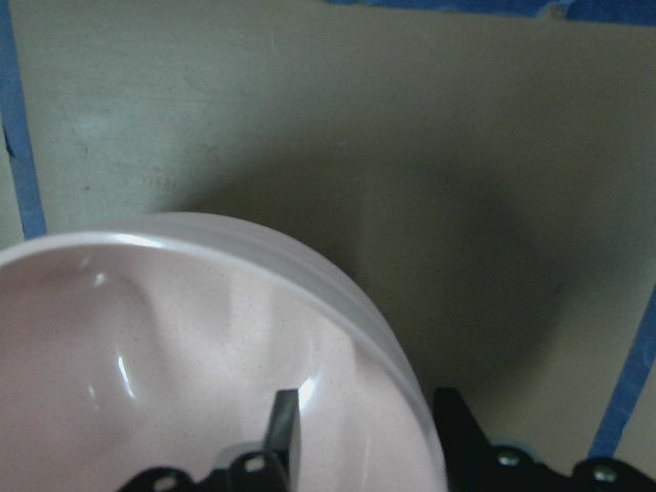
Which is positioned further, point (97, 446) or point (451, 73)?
point (97, 446)

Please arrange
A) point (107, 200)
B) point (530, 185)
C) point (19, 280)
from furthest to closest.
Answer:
point (107, 200), point (530, 185), point (19, 280)

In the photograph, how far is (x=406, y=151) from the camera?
155 mm

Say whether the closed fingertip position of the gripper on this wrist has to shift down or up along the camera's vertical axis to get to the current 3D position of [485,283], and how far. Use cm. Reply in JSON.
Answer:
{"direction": "up", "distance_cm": 4.5}

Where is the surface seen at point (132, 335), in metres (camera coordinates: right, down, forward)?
(-0.077, 0.035, 0.180)

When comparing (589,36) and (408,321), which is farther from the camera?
(408,321)

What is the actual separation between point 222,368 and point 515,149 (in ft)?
0.447

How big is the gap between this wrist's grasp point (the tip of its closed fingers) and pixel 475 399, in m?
0.055

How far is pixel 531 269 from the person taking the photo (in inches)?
6.52

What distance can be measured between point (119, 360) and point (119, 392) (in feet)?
0.041

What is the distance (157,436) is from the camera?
0.189 metres

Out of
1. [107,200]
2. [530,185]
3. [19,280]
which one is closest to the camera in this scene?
[19,280]

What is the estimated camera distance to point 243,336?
18.6 centimetres

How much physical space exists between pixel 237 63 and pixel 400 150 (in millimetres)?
59

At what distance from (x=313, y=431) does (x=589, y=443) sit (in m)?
0.113

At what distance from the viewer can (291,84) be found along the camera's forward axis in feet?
0.498

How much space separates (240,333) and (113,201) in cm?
6.9

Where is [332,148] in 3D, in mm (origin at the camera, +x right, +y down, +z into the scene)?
(0, -32, 158)

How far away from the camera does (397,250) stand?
16.9cm

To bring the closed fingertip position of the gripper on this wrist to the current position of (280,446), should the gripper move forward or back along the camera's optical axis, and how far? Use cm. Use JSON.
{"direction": "back", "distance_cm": 3.8}

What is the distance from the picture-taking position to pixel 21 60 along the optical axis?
0.526 ft

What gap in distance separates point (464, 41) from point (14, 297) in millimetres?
149

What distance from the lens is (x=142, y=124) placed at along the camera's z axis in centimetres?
16.4

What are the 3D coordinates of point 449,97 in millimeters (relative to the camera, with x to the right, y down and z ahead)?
(36, -45, 147)

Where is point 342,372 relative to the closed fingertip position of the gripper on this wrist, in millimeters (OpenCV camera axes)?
(-8, -12, 16)

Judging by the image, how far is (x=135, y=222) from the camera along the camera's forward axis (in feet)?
0.395

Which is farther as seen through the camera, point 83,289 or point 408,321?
point 408,321
